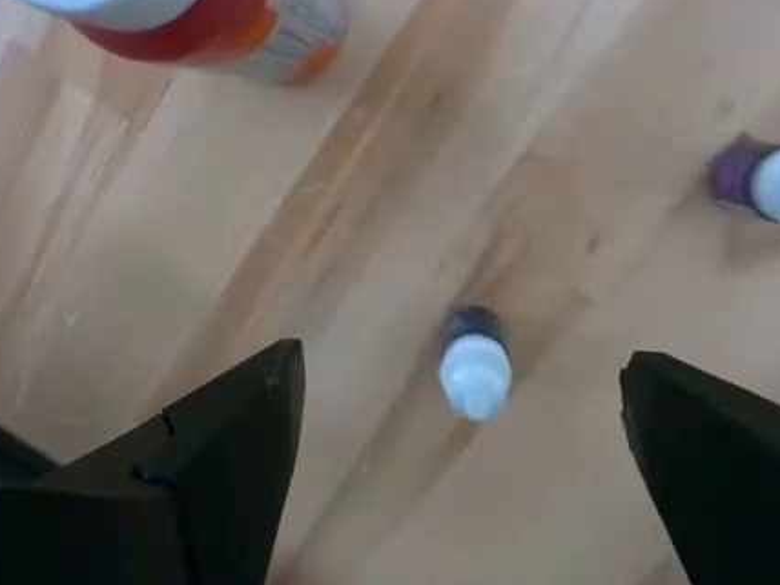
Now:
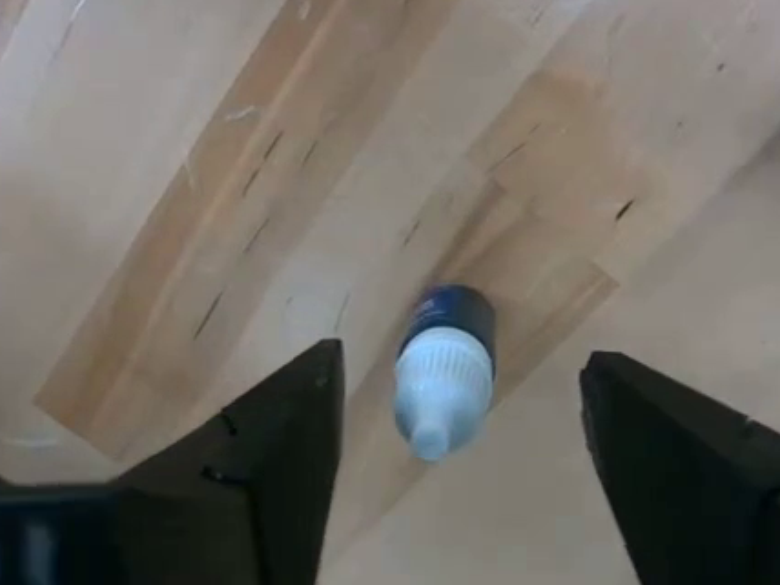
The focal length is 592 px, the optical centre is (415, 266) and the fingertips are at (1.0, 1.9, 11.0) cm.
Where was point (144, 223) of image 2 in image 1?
[235, 270]
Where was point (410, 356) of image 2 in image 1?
[453, 356]
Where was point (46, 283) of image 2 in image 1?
[152, 321]
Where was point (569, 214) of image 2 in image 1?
[554, 250]
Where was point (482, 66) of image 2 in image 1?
[486, 149]
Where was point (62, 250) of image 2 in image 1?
[168, 294]
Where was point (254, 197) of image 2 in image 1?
[321, 249]
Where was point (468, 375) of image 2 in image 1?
[497, 368]
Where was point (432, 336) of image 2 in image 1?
[468, 338]
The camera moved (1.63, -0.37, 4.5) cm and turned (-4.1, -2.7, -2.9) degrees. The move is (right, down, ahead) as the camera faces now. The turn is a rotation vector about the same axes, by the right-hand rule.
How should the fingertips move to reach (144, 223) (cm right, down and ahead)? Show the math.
Same point in image 1: (235, 270)
Lens distortion: small
Corrected for the turn = (235, 270) rotated by (4.1, 2.7, 2.9) degrees = (266, 219)
Shift in x = 266 - 144 = 122 px
Pixels from centre = 266 - 415 = -149 px
Depth = (focal length · move right - pixels from centre · move ahead) / shift = (592 · 1.63 - (-149) · 4.5) / 122 = (964.96 - (-670.5)) / 122 = 1635.46 / 122 = 13.4 cm
Right of the camera = (x - centre x) · depth / focal length = (144 - 415) · 13.4 / 592 = -6.1 cm
Down from the camera = (y - centre y) · depth / focal length = (223 - 266) · 13.4 / 592 = -1.0 cm
From the fingertips = (right, down, depth) - fingertips = (-6.1, -1.0, 13.4) - (1.0, 1.9, 11.0) = (-7.1, -2.9, 2.4) cm
Between the fingers? no
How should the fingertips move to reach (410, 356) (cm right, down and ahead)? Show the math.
Same point in image 1: (453, 356)
Lens distortion: small
Corrected for the turn = (453, 356) rotated by (4.1, 2.7, 2.9) degrees = (477, 316)
Shift in x = 477 - 410 = 67 px
Pixels from centre = 477 - 415 = 62 px
Depth = (focal length · move right - pixels from centre · move ahead) / shift = (592 · 1.63 - 62 · 4.5) / 67 = (964.96 - 279) / 67 = 685.96 / 67 = 10.2 cm
Right of the camera = (x - centre x) · depth / focal length = (410 - 415) · 10.2 / 592 = -0.1 cm
Down from the camera = (y - centre y) · depth / focal length = (356 - 266) · 10.2 / 592 = 1.6 cm
From the fingertips = (right, down, depth) - fingertips = (-0.1, 1.6, 10.2) - (1.0, 1.9, 11.0) = (-1.1, -0.3, -0.8) cm
Between the fingers? yes
